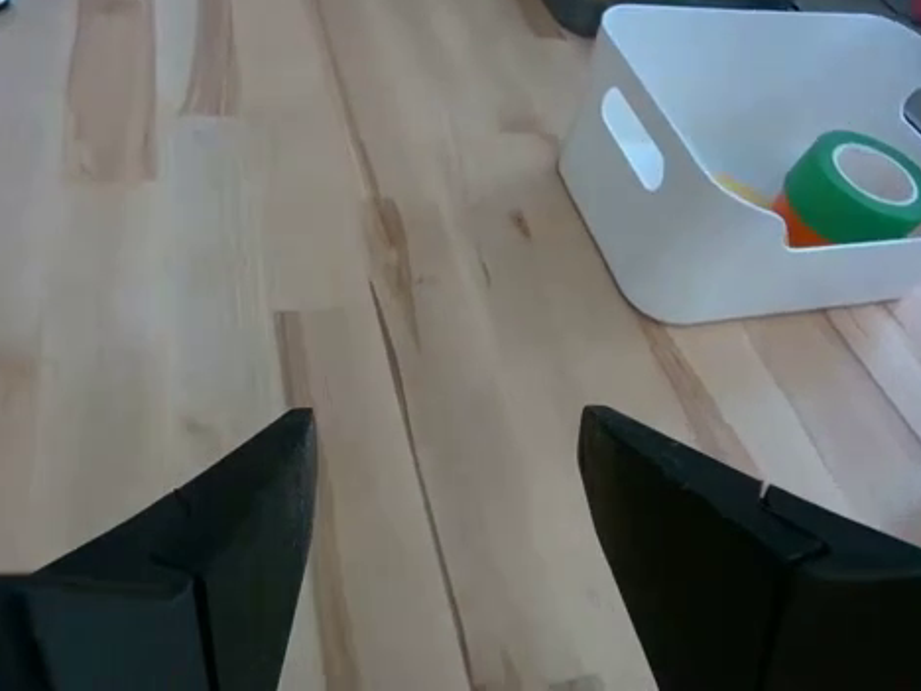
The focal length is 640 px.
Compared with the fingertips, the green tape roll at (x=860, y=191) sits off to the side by 20.5 cm right.
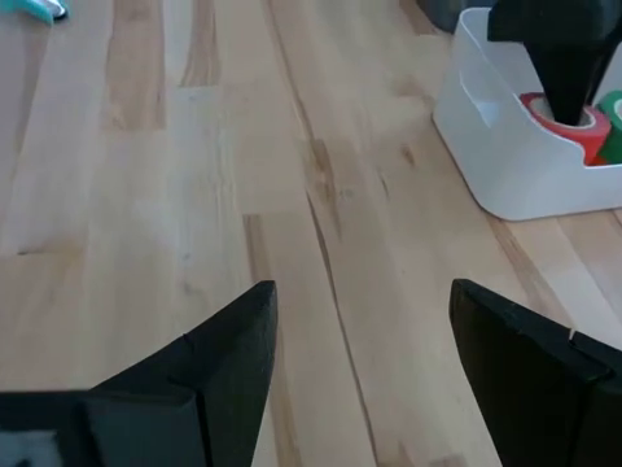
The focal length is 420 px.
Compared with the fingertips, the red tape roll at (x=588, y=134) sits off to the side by 15.7 cm right.
